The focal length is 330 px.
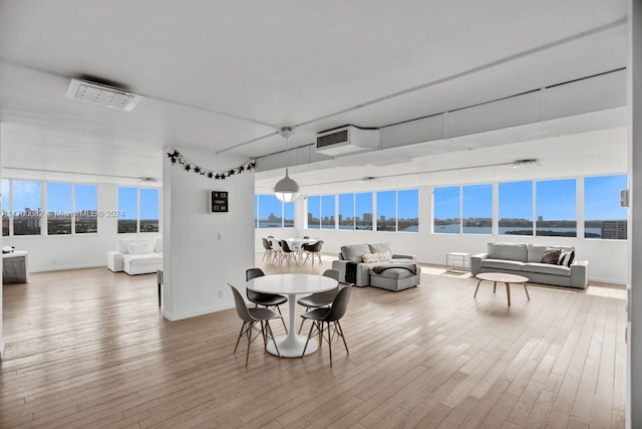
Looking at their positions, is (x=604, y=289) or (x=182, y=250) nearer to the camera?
(x=182, y=250)

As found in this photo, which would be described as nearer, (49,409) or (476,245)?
(49,409)

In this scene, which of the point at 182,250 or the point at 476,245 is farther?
the point at 476,245

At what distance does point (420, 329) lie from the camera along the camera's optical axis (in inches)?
169

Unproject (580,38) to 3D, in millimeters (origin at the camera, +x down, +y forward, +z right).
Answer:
(-975, 1823, 1440)

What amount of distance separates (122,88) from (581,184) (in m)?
9.16

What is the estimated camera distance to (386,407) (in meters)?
2.53

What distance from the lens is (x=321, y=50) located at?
1.99m

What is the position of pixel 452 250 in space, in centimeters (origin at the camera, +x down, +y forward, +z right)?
(107, 970, 389)

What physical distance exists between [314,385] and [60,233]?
921cm

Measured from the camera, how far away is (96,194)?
934cm

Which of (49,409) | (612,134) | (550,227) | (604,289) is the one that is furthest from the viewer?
(550,227)

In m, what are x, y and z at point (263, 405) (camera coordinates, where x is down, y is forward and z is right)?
(1.48, 2.55, -0.45)

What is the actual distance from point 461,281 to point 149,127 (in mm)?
6685

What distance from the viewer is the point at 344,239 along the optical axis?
12461 mm

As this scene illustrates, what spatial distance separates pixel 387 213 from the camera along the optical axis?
11492mm

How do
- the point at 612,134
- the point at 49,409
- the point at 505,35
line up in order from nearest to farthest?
the point at 505,35 → the point at 49,409 → the point at 612,134

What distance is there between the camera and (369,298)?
231 inches

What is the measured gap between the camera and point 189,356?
11.3 feet

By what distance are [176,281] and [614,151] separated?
6.79 meters

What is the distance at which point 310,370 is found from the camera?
3139 mm

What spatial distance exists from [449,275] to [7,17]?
27.2 ft

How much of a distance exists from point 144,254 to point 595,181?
11.2 metres
